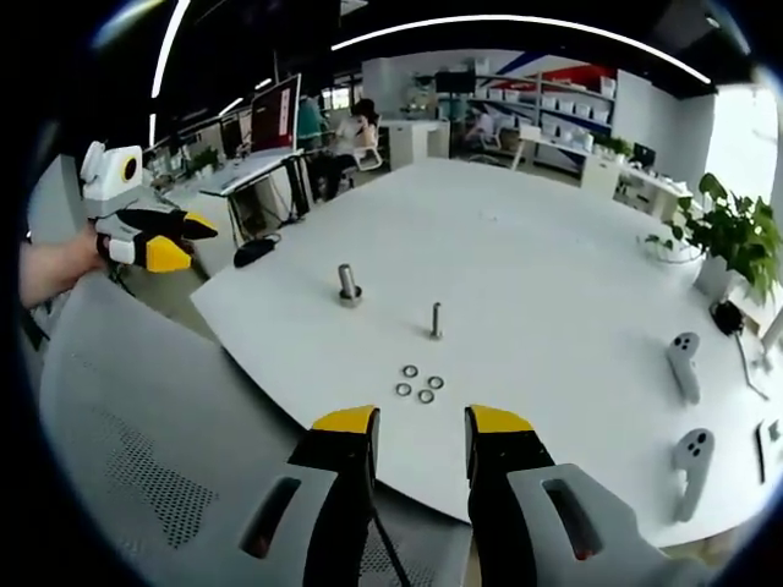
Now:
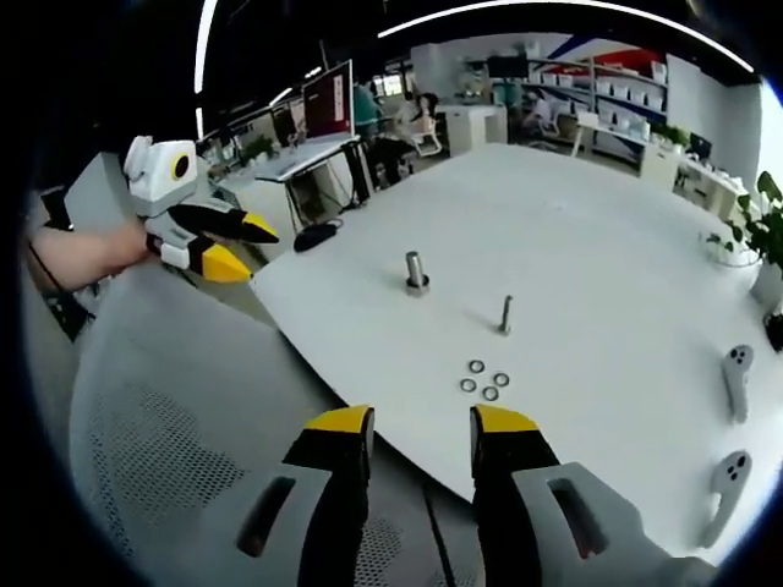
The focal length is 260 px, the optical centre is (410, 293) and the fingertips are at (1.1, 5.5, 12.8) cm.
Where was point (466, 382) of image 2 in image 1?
[401, 386]
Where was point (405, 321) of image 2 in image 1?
[340, 331]
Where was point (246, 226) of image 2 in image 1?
[187, 223]
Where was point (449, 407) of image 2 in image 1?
[389, 411]
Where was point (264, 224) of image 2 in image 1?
[205, 220]
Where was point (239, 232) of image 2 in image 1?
[181, 230]
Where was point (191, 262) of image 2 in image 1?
[136, 255]
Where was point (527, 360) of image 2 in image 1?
[462, 362]
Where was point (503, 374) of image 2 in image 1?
[437, 377]
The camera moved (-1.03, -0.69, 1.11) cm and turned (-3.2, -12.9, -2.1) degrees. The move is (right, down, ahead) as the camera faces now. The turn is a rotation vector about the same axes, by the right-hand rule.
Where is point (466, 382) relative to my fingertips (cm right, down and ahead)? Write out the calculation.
Same point in image 1: (401, 386)
Lens distortion: small
With the camera's turn undone = (401, 386) rotated by (3.2, 12.9, 2.1) degrees = (457, 372)
Parallax in y = 372 − 382 = -10 px
Pixels from centre = 372 − 293 = 79 px
Depth = (focal length × move down − pixels from centre × move ahead) ÷ parallax = (260 × (-0.69) − 79 × 1.11) ÷ (-10) = (-179.4 − 87.69) ÷ (-10) = -267.09 ÷ (-10) = 26.7 cm
Right of the camera ≈ 6.1 cm
Down from the camera ≈ 9.8 cm
Offset = (right, down, depth) − fingertips = (6.1, 9.8, 26.7) − (1.1, 5.5, 12.8) = (5.0, 4.3, 13.9) cm
Between the fingers? no
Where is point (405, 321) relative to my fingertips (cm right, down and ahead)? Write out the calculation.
Same point in image 1: (340, 331)
Lens distortion: small
With the camera's turn undone = (340, 331) rotated by (3.2, 12.9, 2.1) degrees = (399, 314)
Parallax in y = 314 − 321 = -7 px, too small to triangulate
Depth ≈ 35.4 cm
Right of the camera = (x − centre x) × depth ÷ focal length = (405 − 410) × 35.4 ÷ 260 = -0.7 cm
Down from the camera = (y − centre y) × depth ÷ focal length = (321 − 293) × 35.4 ÷ 260 = 3.8 cm
Offset = (right, down, depth) − fingertips = (-0.7, 3.8, 35.4) − (1.1, 5.5, 12.8) = (-1.8, -1.7, 22.6) cm
Between the fingers? no
